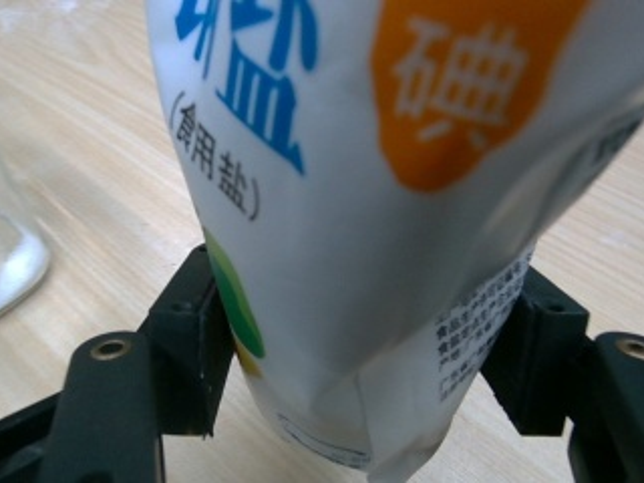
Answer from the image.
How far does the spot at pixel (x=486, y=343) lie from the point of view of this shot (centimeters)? 7.4 cm
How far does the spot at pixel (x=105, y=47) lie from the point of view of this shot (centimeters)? 29.1 cm
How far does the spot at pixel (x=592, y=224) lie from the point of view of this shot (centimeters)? 24.1 cm
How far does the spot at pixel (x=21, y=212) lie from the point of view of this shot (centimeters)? 19.1 cm
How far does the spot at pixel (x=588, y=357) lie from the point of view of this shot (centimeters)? 7.1 cm
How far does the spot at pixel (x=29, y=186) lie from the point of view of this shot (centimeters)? 20.3 cm
